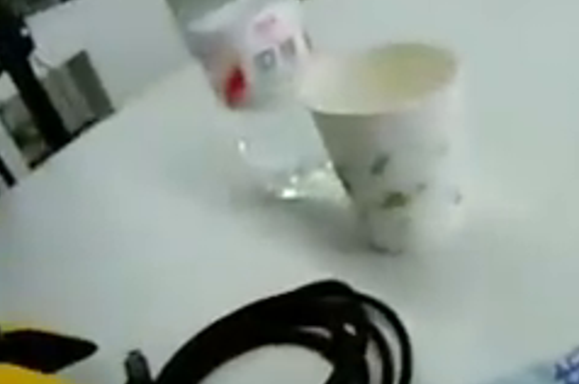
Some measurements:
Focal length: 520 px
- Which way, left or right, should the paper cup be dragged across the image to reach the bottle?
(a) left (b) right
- (a)
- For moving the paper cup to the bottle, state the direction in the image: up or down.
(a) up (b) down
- (a)
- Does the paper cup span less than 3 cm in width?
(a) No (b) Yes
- (a)
